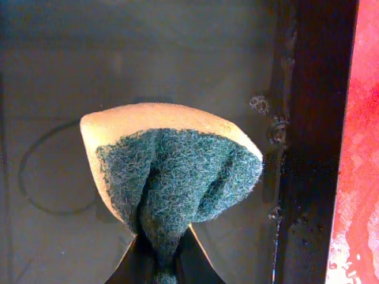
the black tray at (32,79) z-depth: 13 centimetres.
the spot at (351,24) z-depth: 11 centimetres.
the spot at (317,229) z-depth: 13 centimetres.
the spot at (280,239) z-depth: 15 centimetres.
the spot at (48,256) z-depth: 14 centimetres.
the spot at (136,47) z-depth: 13 centimetres.
